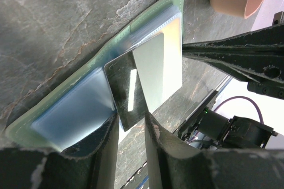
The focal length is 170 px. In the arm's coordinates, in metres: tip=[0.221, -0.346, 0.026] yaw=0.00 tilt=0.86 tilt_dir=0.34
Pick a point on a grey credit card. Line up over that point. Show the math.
Grey credit card: at (129, 89)
Spot straight below the gripper: (128, 114)
Gap right in the picture ≈ 0.001 m
Gap up in the picture ≈ 0.026 m
Picture right, in the arm's axes = (cos(yaw), sin(yaw)) = (cos(0.00), sin(0.00)) = (1.000, 0.000)
Picture up, in the arm's axes = (-sin(yaw), cos(yaw)) = (0.000, 1.000)
Move = gap right * picture right + gap up * picture up = 0.001 * (1.000, 0.000) + 0.026 * (0.000, 1.000) = (0.001, 0.026) m
Goal = tip + move = (0.221, -0.346) + (0.001, 0.026) = (0.222, -0.320) m
Length of the move = sqrt(0.001^2 + 0.026^2) = 0.026 m
Lined up to begin with (within 0.02 m)? 0.026 >= 0.02, so no
